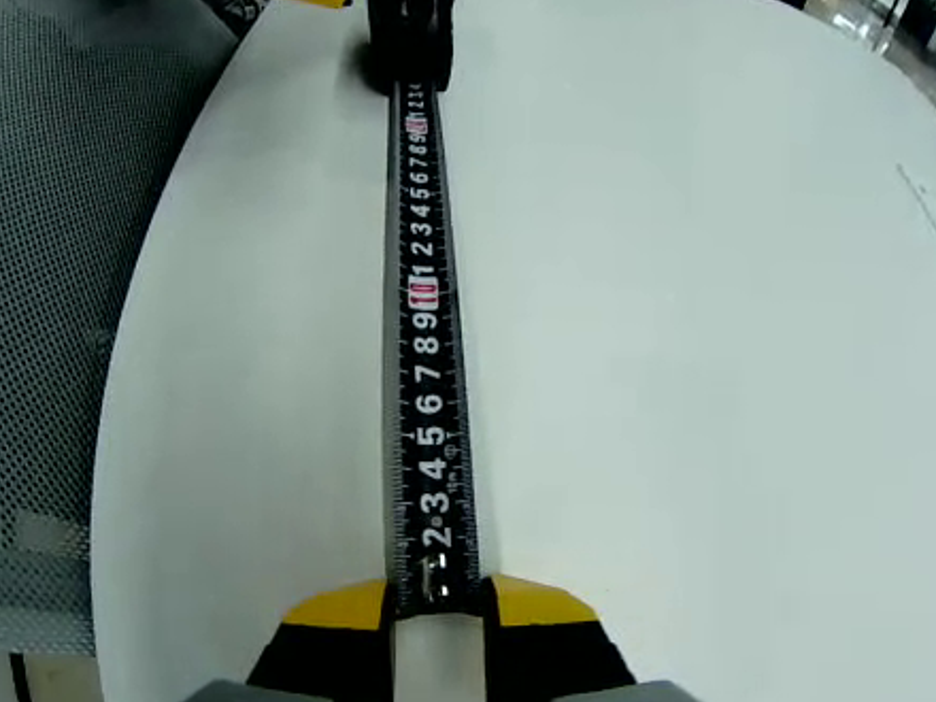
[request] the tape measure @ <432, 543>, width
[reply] 2.3 centimeters
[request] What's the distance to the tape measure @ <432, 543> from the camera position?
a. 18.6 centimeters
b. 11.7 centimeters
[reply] b. 11.7 centimeters
